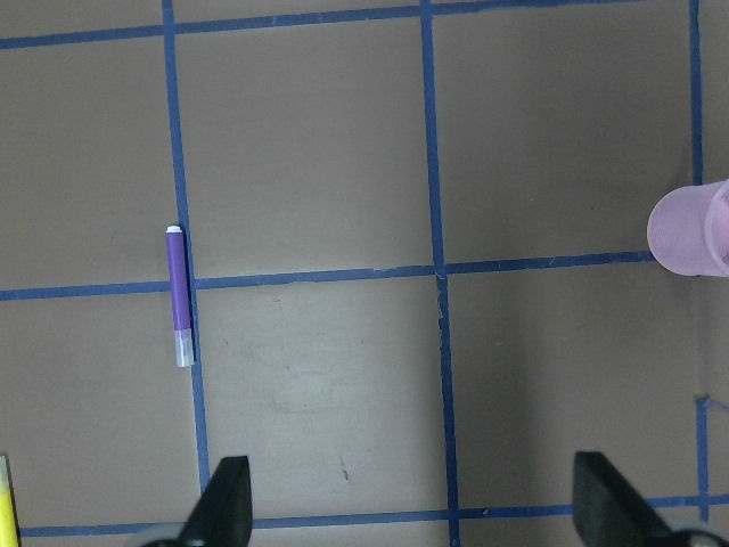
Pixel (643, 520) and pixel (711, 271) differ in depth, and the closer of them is pixel (643, 520).
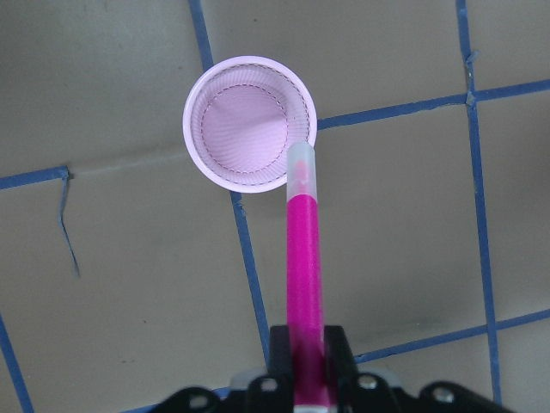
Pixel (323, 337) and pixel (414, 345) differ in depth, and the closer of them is pixel (323, 337).
